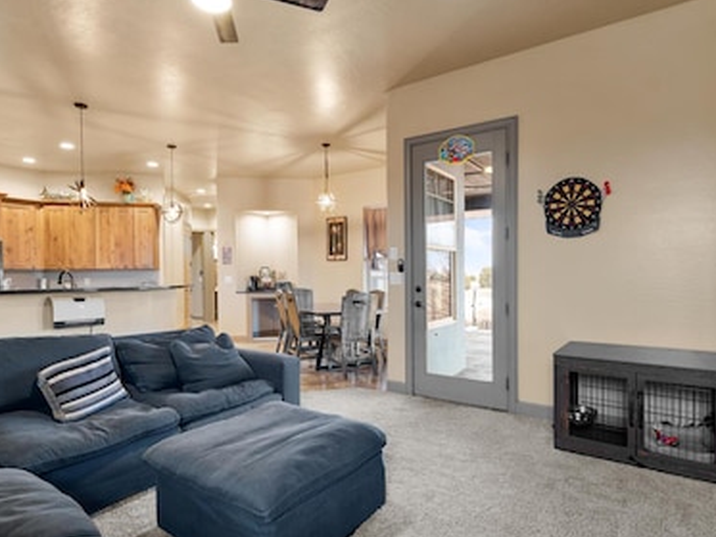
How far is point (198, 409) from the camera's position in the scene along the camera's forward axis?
2.75 meters

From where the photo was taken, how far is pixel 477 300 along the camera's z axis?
4.11 m

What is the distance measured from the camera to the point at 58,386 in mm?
2501

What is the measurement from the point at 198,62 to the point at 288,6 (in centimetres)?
121

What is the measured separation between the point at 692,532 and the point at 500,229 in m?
2.39

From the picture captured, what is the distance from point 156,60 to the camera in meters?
3.98

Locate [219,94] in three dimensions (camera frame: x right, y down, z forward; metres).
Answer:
(-1.37, -1.70, 4.75)

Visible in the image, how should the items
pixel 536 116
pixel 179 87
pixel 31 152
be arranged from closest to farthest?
pixel 536 116 < pixel 179 87 < pixel 31 152

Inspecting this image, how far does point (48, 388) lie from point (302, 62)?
3.06 m

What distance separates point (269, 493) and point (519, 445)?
2051mm

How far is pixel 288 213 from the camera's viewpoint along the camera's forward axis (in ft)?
28.1

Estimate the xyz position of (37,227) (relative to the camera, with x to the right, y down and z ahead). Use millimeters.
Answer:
(-5114, -636, 7592)

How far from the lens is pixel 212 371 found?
3.06m

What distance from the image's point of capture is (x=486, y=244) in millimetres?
4048

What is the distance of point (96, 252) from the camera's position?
25.6 ft

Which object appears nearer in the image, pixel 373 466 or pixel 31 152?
pixel 373 466

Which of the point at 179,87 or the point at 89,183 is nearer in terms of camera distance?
the point at 179,87

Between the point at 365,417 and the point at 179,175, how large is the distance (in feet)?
20.3

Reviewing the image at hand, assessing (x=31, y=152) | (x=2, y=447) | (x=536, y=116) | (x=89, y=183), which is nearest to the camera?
(x=2, y=447)

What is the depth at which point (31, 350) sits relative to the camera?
2.65 m

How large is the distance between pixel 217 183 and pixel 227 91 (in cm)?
374

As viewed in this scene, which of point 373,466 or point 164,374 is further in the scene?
point 164,374

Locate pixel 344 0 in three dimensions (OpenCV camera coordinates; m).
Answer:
(-0.09, -1.73, 3.15)
